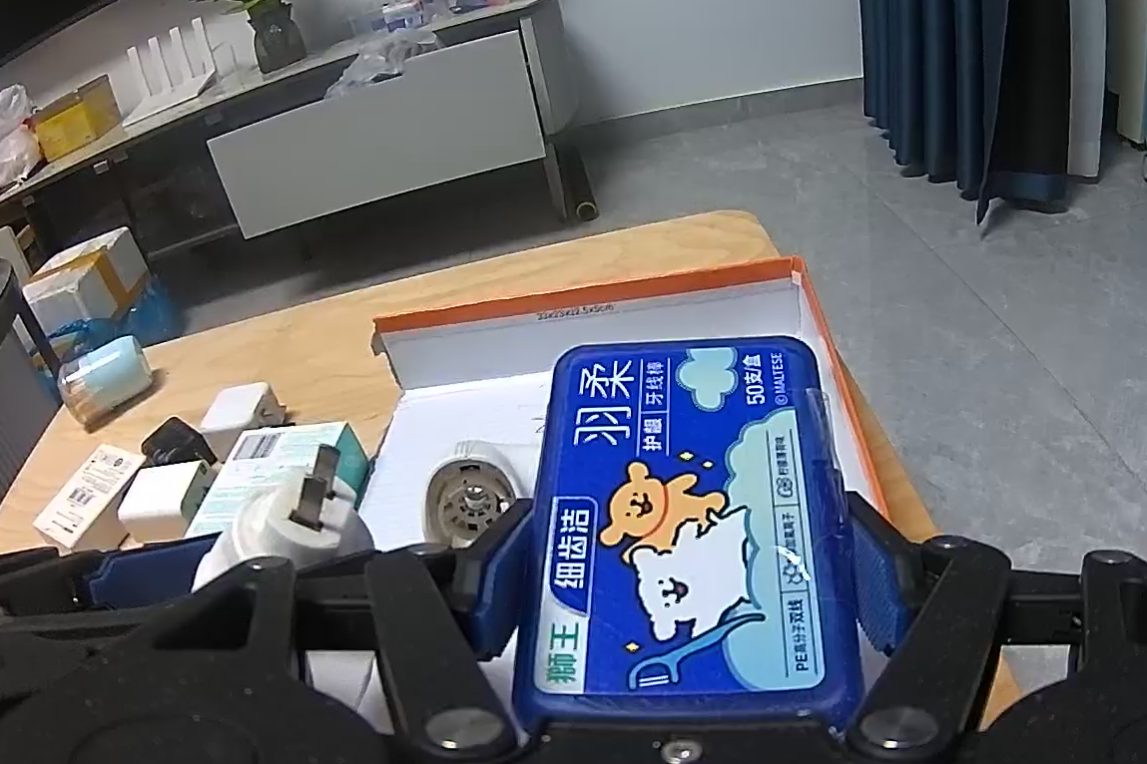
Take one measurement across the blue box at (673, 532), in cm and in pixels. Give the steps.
Real span ≈ 5.2 cm
Endpoints: (533, 532), (850, 532)
Apparent span = 850 - 533 = 317 px
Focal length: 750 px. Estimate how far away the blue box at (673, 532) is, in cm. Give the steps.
Distance = focal length * real span / apparent span = 750 * 5.2 / 317 = 12.3 cm
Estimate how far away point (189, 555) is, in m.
0.17
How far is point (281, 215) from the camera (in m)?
1.17
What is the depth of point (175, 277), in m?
1.52
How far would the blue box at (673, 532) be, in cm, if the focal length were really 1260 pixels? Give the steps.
Distance = focal length * real span / apparent span = 1260 * 5.2 / 317 = 20.7 cm
